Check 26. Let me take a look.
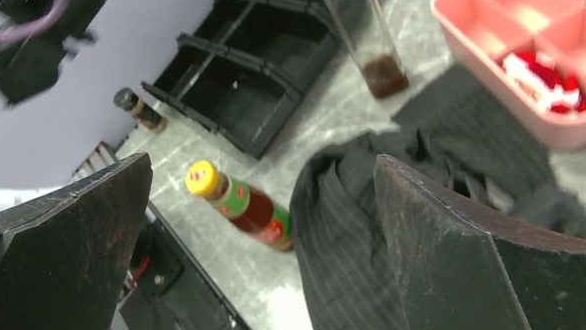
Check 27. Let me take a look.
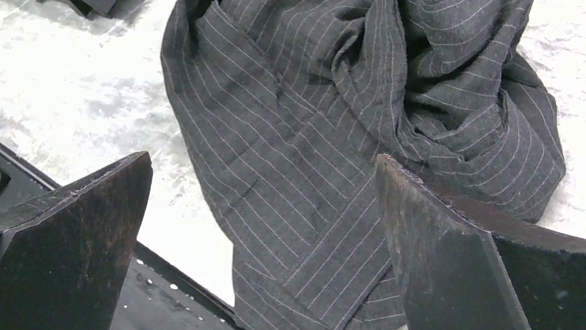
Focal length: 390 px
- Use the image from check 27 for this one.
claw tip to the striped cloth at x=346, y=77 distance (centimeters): 17.2
